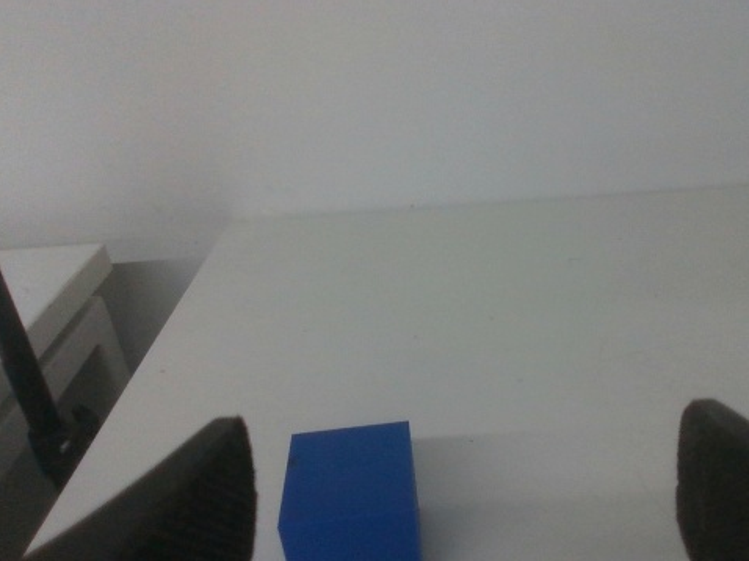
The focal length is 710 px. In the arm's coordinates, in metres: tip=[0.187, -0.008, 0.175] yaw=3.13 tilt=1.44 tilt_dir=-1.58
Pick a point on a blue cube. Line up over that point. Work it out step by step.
Blue cube: pixel (350, 491)
Spot straight below the gripper: below the picture
Error right in the picture ≈ -0.048 m
Error up in the picture ≈ 0.115 m
Picture right, in the arm's axes = (cos(yaw), sin(yaw)) = (cos(3.13), sin(3.13)) = (-1.000, 0.012)
Picture up, in the arm's axes = (-sin(yaw), cos(yaw)) = (-0.012, -1.000)
Move = error right × picture right + error up × picture up = -0.048 × (-1.000, 0.012) + 0.115 × (-0.012, -1.000) = (0.047, -0.116) m
New position = tip + move = (0.187, -0.008) + (0.047, -0.116) = (0.234, -0.124) m
Distance to move = √(0.047² + (-0.116)²) = 0.125 m
Lined up already (within 0.02 m)? 0.125 ≥ 0.02, so no
